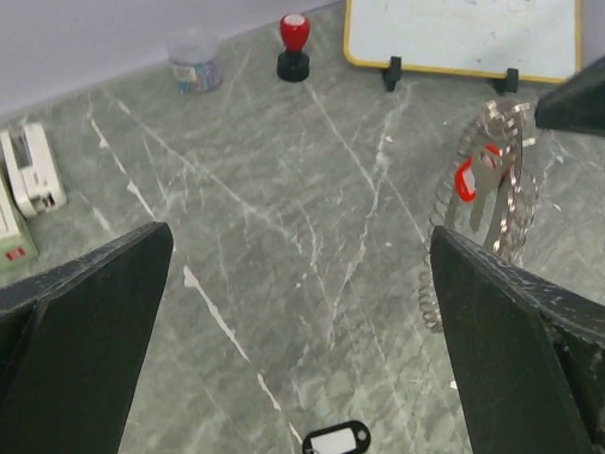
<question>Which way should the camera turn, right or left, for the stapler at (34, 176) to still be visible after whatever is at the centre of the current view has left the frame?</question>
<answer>Left</answer>
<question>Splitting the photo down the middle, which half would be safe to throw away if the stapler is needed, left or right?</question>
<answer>Right</answer>
